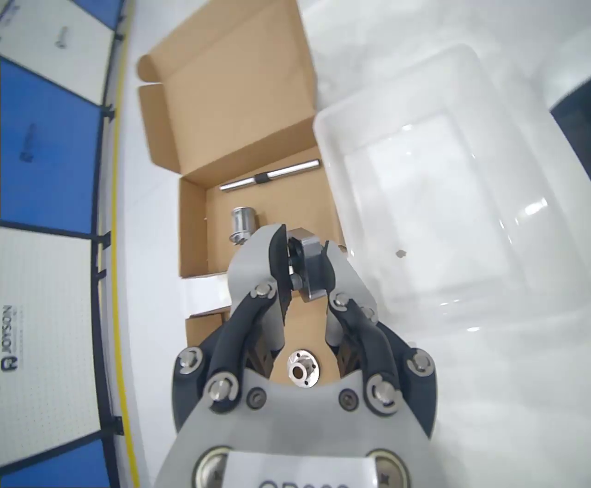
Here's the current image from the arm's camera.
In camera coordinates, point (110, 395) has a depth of 1151 millimeters.
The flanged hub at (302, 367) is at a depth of 331 millimeters.
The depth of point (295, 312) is 356 millimeters.
